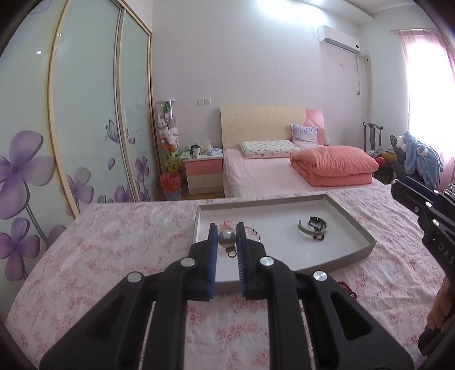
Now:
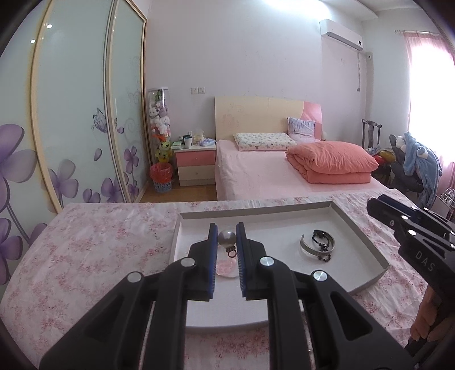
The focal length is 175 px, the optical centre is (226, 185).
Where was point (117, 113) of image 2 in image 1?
[128, 124]
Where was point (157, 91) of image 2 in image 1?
[165, 103]
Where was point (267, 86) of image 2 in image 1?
[270, 96]
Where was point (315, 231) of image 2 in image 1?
[310, 218]
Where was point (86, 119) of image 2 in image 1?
[99, 130]
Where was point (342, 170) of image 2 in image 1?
[343, 172]
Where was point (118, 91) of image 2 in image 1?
[128, 103]
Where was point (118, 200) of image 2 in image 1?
hidden
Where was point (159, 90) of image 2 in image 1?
[167, 102]
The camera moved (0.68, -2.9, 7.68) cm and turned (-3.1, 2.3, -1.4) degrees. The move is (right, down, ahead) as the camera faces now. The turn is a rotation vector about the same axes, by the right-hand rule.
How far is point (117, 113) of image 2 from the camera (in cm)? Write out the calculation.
Match in image 1: (128, 124)
Lens distortion: too large to triangulate
Depth by eye ≈ 124.6 cm
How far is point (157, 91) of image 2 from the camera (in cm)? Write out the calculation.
Match in image 1: (165, 103)
Lens distortion: too large to triangulate
Depth by eye ≈ 170.6 cm
